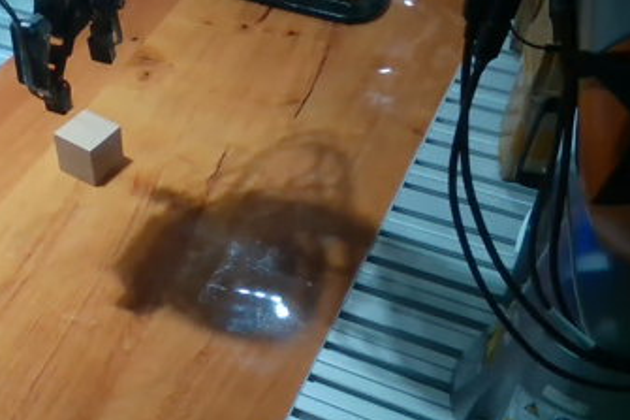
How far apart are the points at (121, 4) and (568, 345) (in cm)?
51.0
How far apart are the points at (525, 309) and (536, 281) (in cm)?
2.4
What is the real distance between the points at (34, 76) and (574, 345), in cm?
50.2
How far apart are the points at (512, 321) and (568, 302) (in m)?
0.054
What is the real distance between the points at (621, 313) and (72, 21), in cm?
51.1
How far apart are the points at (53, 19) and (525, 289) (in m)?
0.458
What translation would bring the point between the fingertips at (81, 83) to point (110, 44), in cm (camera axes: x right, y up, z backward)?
2.7, 4.0, -0.6
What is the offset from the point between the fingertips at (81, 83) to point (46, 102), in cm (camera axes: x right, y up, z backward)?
-2.8, -2.6, 4.2
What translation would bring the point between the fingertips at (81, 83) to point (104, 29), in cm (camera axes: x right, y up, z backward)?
2.3, 5.3, 0.4
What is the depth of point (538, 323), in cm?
68.7
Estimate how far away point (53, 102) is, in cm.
80.2
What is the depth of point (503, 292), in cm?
74.2
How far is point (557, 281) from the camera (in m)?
0.682
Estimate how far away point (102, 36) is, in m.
0.853
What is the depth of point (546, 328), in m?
0.682
